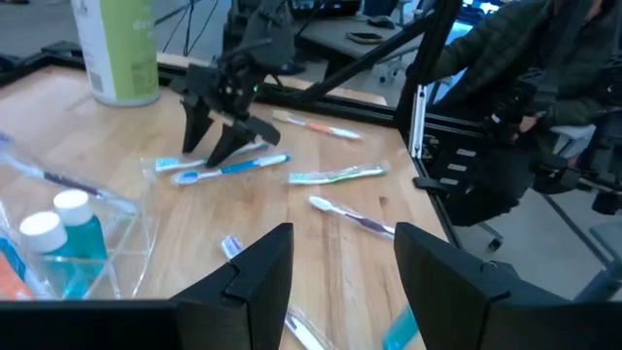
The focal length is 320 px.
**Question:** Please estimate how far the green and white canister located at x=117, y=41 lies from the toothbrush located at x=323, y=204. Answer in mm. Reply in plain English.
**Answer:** 402 mm or so.

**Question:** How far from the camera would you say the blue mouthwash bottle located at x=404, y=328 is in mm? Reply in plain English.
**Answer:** Around 283 mm.

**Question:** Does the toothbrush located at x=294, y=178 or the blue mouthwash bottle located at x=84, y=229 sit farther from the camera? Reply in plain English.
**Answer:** The toothbrush sits farther back.

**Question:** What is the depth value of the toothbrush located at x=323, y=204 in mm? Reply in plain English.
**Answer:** Its depth is about 433 mm.

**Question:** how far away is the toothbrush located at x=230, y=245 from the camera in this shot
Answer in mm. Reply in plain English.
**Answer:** 346 mm or so.

